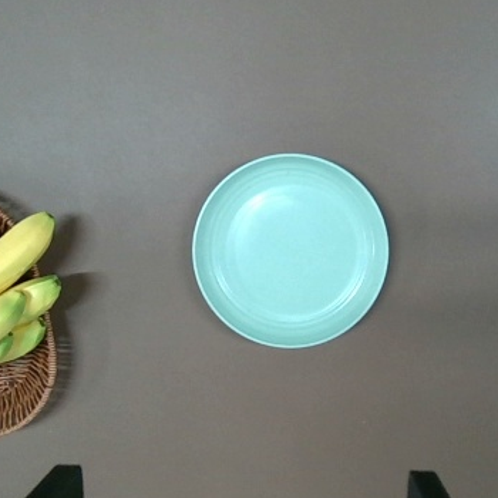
- What's the depth to the plate at pixel x=290, y=249?
Options: 33 cm | 58 cm
- 58 cm
- The plate at pixel x=290, y=249 less wide than 30 cm?
Options: Yes | No
- Yes
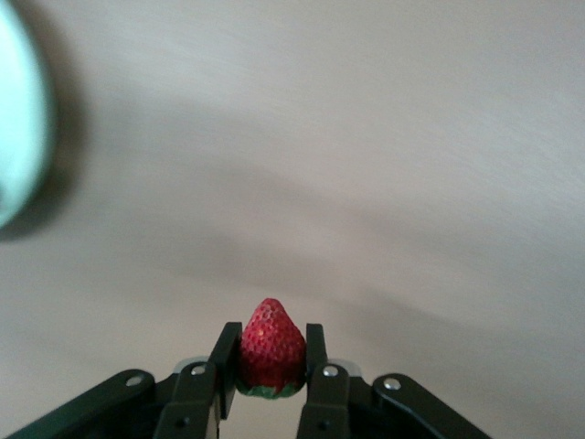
- What's the depth to the red strawberry at pixel x=271, y=353?
Options: 13 cm | 7 cm | 24 cm
- 13 cm
- The red strawberry at pixel x=271, y=353 less wide than 1 cm?
Options: Yes | No
- No
